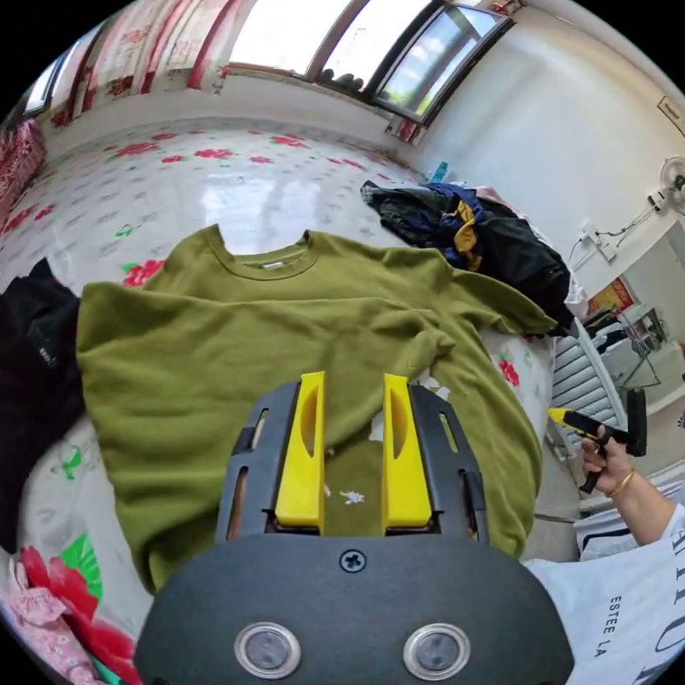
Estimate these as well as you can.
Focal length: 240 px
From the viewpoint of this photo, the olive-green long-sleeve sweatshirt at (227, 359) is 32.3 centimeters away.
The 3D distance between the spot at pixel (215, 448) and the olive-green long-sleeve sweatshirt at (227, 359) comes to 13.0 centimeters.
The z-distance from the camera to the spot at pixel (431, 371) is 47.4 centimeters.
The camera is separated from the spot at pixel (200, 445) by 23.3 centimeters.
